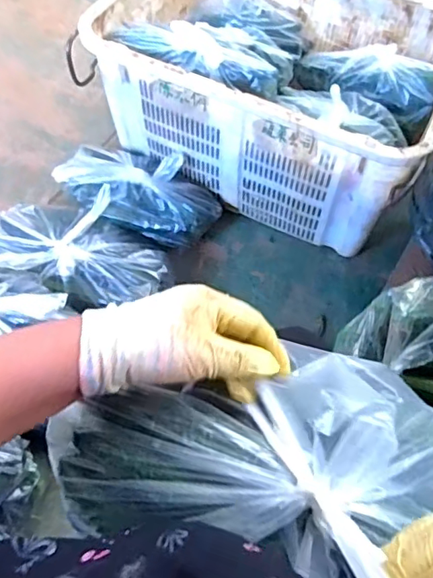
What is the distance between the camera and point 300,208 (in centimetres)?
104.2

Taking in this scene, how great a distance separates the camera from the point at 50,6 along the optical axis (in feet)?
5.09

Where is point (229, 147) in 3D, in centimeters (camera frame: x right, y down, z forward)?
(2.5, -27.1, 97.5)

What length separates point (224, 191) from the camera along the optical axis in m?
1.09

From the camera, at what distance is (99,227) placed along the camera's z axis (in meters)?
1.06

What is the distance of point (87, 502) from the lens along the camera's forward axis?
0.38 m

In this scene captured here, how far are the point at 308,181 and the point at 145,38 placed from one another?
404 mm

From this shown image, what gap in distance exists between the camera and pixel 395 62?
101.7 centimetres

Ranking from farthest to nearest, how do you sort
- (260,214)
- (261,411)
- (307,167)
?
(260,214)
(307,167)
(261,411)

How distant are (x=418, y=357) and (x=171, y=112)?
2.061 feet

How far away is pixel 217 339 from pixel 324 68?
36.02 inches

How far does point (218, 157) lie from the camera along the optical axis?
1015 millimetres

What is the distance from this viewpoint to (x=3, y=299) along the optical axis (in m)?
0.84

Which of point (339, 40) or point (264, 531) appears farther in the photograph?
point (339, 40)

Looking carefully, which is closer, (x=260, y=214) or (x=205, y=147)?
(x=205, y=147)

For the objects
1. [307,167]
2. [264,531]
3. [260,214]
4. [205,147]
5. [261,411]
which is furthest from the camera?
[260,214]

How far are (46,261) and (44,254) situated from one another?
1.4cm

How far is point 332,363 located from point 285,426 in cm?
7.2

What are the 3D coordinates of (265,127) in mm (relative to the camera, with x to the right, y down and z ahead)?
(86, -282, 883)

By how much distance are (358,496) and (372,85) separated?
36.55 inches

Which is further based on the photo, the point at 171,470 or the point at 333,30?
the point at 333,30

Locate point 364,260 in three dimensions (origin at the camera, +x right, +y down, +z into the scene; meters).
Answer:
(0.324, -0.064, 1.120)

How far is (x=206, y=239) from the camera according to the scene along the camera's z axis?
1.11 meters
